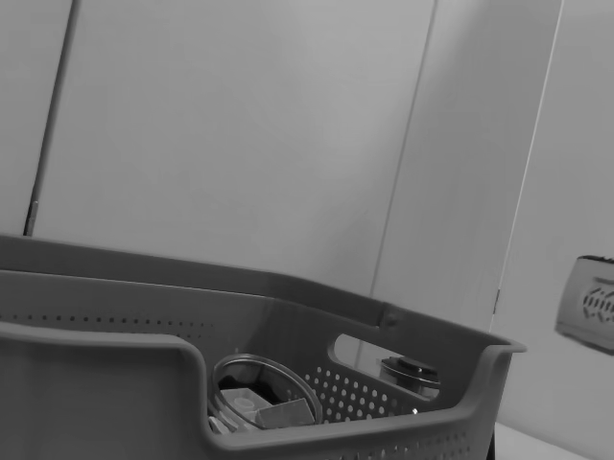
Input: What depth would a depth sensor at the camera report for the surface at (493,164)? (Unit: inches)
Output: about 35.2 inches
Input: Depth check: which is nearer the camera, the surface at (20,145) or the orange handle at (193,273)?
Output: the surface at (20,145)
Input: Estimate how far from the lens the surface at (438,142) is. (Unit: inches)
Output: about 30.0 inches
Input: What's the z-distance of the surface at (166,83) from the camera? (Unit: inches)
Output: about 18.2 inches
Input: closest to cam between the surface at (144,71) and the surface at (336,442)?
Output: the surface at (336,442)
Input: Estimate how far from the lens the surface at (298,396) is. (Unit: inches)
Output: about 15.4 inches
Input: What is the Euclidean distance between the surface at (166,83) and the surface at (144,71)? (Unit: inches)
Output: about 0.8 inches
